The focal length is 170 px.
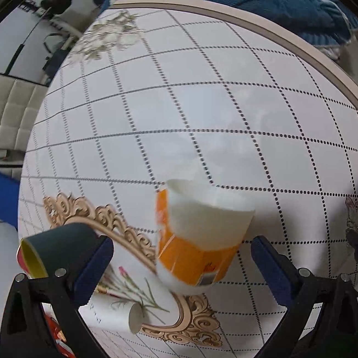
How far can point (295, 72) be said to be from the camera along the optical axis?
0.14m

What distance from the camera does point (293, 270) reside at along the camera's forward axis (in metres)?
0.07

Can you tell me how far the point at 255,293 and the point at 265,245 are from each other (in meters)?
0.13

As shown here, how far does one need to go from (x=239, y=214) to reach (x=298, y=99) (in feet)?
0.51

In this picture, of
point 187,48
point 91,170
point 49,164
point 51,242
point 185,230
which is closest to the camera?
point 185,230

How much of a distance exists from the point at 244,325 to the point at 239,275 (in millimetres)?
105

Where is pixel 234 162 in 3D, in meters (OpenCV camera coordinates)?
(0.057, -0.017, 0.167)

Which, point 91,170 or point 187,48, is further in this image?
point 91,170

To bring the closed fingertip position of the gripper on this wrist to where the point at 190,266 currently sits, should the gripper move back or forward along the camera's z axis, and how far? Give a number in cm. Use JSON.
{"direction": "back", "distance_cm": 2.2}

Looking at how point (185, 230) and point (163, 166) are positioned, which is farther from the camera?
point (163, 166)

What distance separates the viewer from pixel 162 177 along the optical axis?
0.615ft

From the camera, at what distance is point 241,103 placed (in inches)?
6.32

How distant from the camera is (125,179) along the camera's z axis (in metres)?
0.20

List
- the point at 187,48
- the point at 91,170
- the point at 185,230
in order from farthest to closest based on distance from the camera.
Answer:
the point at 91,170
the point at 187,48
the point at 185,230

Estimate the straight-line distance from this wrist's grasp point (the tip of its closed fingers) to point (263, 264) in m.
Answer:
0.07

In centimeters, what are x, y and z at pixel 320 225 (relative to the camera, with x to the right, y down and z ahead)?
(16.5, 5.1, 14.0)

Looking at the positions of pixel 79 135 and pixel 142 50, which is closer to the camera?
pixel 142 50

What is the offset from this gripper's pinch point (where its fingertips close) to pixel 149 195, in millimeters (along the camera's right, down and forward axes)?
(-35, -22, 64)

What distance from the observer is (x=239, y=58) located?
0.16m

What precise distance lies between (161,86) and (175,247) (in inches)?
6.97

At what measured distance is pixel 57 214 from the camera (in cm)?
24.6

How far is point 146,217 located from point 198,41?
0.778ft

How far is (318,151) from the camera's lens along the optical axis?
0.455ft

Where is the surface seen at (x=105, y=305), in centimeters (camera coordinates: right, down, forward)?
(-10.6, 17.8, 17.2)

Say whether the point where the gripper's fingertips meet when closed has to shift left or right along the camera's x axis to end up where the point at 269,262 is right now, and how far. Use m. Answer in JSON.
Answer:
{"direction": "right", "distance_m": 0.053}

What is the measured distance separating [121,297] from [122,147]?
9.34 inches

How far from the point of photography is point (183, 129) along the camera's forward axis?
17.9 centimetres
